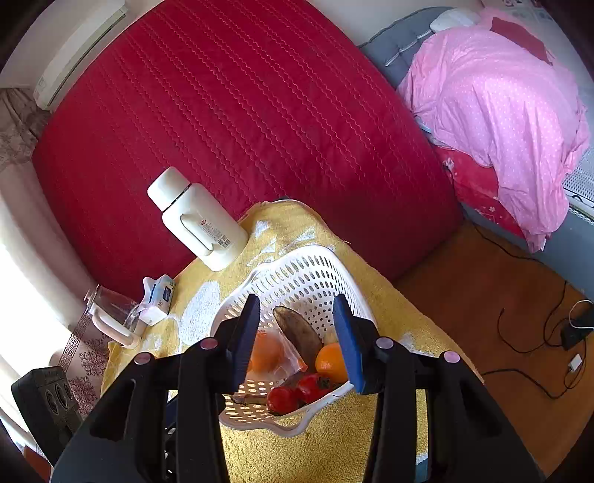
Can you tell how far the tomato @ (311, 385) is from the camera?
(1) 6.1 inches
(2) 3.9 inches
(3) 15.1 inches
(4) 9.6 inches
(1)
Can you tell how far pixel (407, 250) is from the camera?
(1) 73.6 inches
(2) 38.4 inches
(2)
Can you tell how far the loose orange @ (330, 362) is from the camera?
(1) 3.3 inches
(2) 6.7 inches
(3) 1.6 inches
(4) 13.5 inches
(2)
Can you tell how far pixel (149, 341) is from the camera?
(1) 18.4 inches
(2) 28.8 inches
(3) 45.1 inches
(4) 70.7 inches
(1)
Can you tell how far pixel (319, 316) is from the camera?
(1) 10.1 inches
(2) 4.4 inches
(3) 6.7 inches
(1)
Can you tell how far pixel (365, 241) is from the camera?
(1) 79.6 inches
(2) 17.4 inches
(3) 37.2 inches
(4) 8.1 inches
(3)
